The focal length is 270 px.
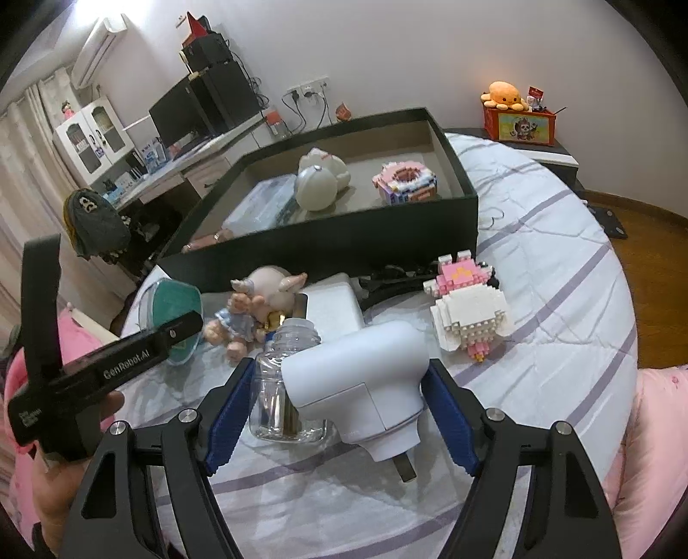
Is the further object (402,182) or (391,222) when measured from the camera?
(402,182)

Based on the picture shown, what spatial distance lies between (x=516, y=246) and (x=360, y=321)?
0.130 m

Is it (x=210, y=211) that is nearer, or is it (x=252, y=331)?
(x=252, y=331)

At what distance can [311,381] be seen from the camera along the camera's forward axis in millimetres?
84

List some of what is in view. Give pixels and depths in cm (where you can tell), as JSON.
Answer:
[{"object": "clear bottle", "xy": [276, 397]}, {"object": "teal case", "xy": [174, 301], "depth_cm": 18.4}, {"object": "doll", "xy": [253, 305], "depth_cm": 17.2}, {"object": "white adapter", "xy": [362, 380], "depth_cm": 8.7}]

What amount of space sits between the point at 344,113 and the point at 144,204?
146.4 cm

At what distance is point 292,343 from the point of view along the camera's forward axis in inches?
4.34

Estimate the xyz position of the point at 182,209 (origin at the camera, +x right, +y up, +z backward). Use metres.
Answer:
(-1.484, 0.813, -2.112)

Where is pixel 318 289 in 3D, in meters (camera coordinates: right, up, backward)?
(-0.014, 0.004, -0.175)

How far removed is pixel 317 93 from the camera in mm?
1096

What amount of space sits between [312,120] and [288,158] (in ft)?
3.864

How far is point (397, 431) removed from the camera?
87 millimetres

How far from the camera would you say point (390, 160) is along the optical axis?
30.0 cm

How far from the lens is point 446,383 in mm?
87

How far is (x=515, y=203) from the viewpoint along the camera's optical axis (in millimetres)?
188

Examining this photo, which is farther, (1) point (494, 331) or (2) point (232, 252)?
(2) point (232, 252)

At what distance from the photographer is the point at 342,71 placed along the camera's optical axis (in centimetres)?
97.8

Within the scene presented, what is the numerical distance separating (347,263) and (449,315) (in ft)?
0.275
